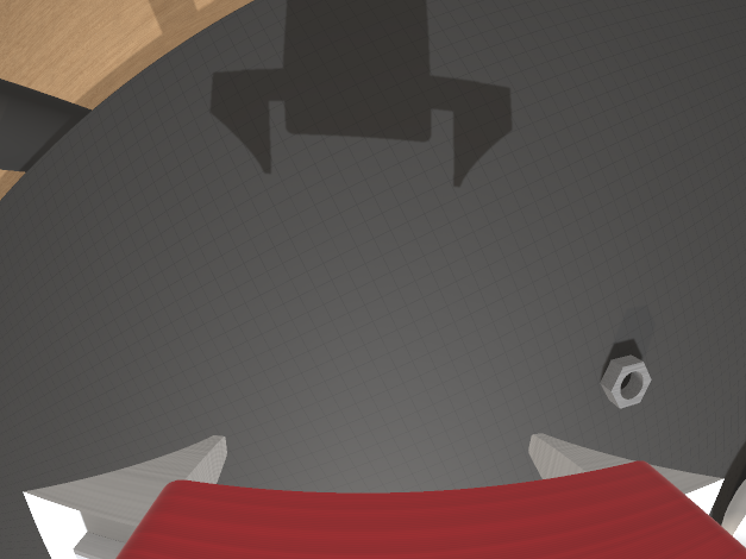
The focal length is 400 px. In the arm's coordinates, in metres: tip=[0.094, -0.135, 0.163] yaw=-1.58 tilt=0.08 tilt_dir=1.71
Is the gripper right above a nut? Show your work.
Nut: pixel (633, 384)
Going straight down, the gripper lands at: (381, 340)
Gap right in the image ≈ 0.151 m
Gap up in the image ≈ -0.026 m
Image right, in the arm's axes = (cos(yaw), sin(yaw)) = (cos(-1.58), sin(-1.58)) = (-0.009, -1.000)
Image up, in the arm's axes = (-sin(yaw), cos(yaw)) = (1.000, -0.009)
Move = gap right × image right + gap up × image up = 0.151 × (-0.009, -1.000) + (-0.026) × (1.000, -0.009) = (-0.027, -0.151) m
New position = tip + move = (0.094, -0.135) + (-0.027, -0.151) = (0.067, -0.286) m
Distance to move = √((-0.027)² + (-0.151)²) = 0.153 m
Lined up (within 0.02 m)? 0.153 ≥ 0.02, so no
